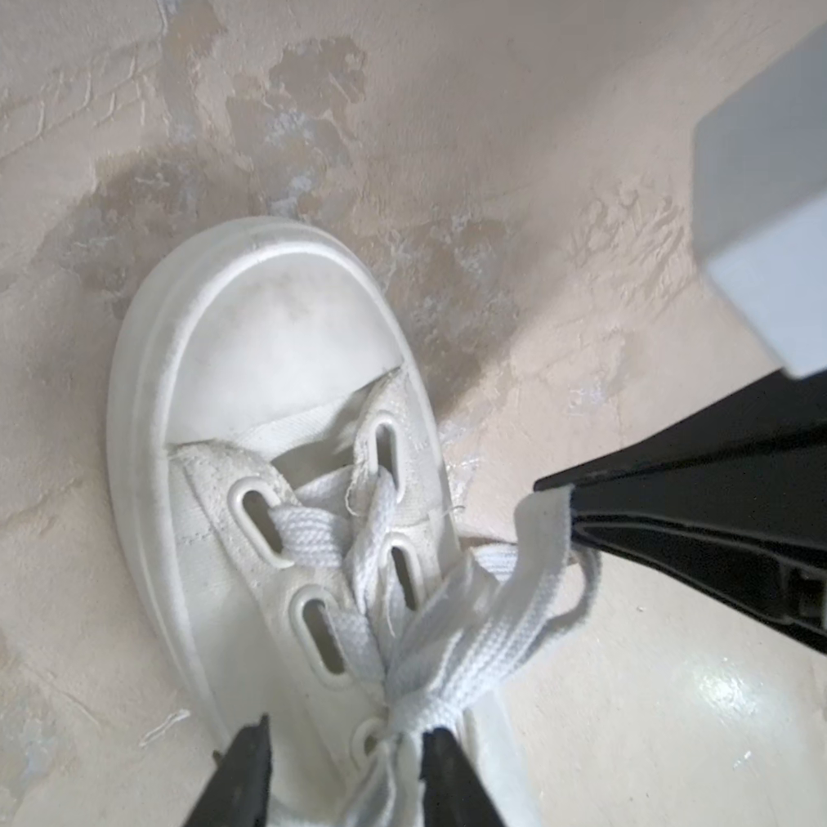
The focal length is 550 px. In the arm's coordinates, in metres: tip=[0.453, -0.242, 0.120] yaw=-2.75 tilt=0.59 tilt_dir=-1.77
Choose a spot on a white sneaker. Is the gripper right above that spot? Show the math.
White sneaker: at (320, 603)
Where the gripper would land: (278, 670)
Offset right in the picture ≈ 0.011 m
Offset up in the picture ≈ 0.015 m
Picture right, in the arm's axes = (cos(yaw), sin(yaw)) = (cos(-2.75), sin(-2.75)) = (-0.924, -0.382)
Picture up, in the arm's axes = (-sin(yaw), cos(yaw)) = (0.382, -0.924)
Move = offset right × picture right + offset up × picture up = 0.011 × (-0.924, -0.382) + 0.015 × (0.382, -0.924) = (-0.004, -0.018) m
Goal = tip + move = (0.453, -0.242) + (-0.004, -0.018) = (0.449, -0.260) m
Distance to move = √((-0.004)² + (-0.018)²) = 0.018 m
Lined up (within 0.02 m)? 0.018 < 0.02, so yes
